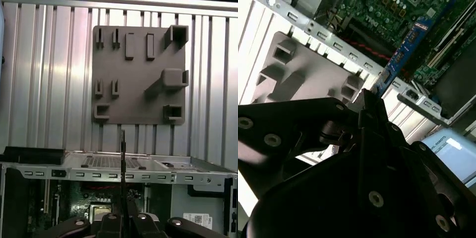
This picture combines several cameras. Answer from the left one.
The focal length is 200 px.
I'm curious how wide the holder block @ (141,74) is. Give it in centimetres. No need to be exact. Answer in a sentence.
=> The holder block @ (141,74) has a width of 20cm.
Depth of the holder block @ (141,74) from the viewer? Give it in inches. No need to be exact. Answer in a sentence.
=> The camera sees the holder block @ (141,74) at a depth of 17in.
